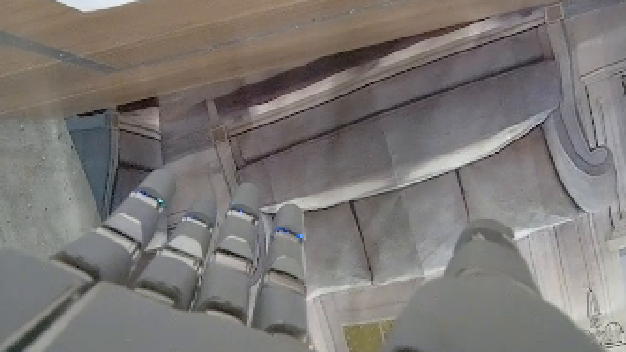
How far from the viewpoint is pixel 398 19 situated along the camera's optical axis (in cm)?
56.5

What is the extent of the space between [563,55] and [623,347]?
48.4cm

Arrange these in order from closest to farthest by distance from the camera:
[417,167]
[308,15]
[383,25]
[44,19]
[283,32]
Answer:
[44,19]
[308,15]
[283,32]
[383,25]
[417,167]

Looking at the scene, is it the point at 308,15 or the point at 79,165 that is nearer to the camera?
the point at 308,15

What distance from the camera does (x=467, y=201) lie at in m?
0.723

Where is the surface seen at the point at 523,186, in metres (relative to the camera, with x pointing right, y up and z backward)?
(0.355, -0.020, -0.741)

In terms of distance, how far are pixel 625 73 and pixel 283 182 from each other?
1.901 feet

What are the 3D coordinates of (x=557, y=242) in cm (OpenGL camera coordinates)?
(42.0, -11.0, -75.2)

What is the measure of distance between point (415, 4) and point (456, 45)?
243mm

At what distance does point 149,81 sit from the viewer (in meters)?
0.563

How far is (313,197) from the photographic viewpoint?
749 millimetres

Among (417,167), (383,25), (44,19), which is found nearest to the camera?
(44,19)

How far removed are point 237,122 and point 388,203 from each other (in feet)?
0.959

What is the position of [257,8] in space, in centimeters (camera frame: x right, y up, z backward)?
(-5.0, 13.3, -37.2)

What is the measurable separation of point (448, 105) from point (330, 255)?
309mm

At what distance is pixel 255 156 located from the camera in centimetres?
73.5

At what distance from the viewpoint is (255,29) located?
0.438m

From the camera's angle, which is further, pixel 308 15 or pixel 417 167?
pixel 417 167

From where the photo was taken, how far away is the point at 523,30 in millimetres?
730

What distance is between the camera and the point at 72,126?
0.702m

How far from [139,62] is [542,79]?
0.630 metres

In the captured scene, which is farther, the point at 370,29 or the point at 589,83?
the point at 589,83

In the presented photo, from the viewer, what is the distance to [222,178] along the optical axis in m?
0.727
